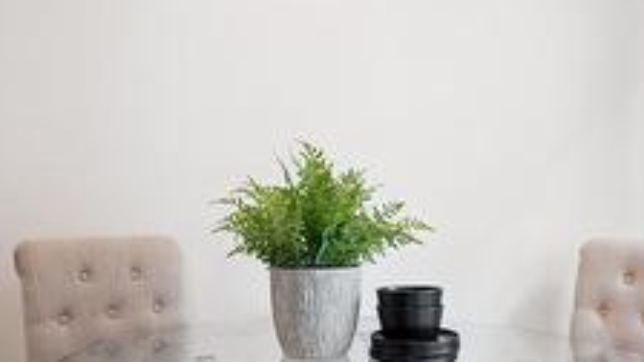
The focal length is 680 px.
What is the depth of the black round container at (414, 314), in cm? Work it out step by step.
Edge pixels: (376, 308), (443, 308)
Actual size ~ 15.7 cm
Apparent size = 443 - 376 = 67 px
Depth = focal length * actual size / apparent size = 680 * 15.7 / 67 = 159.3 cm
